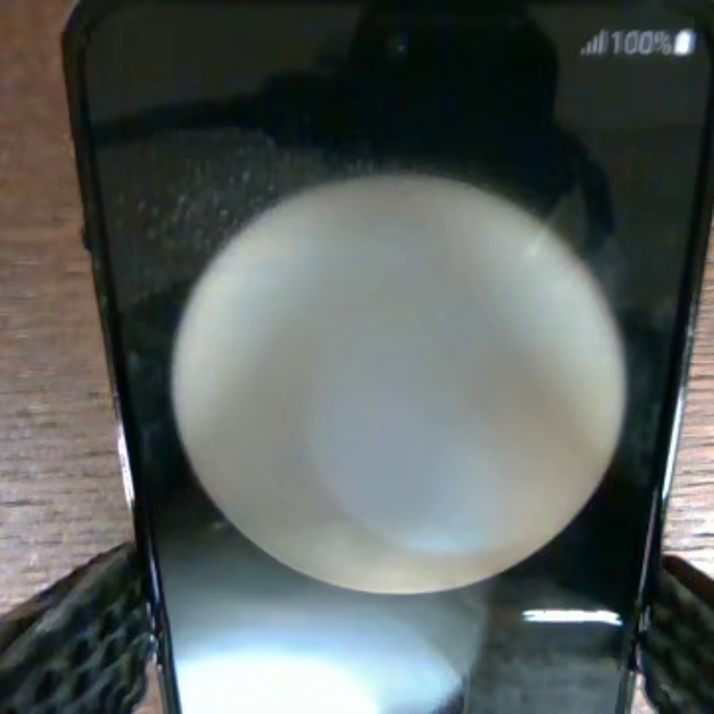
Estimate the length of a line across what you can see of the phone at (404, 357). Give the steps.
Physical span ~ 7.4 cm
Opposite edges: (110, 357), (687, 357)
Apparent span = 687 - 110 = 577 px
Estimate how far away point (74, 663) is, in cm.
7.1
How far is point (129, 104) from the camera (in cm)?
7.1
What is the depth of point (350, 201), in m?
0.073
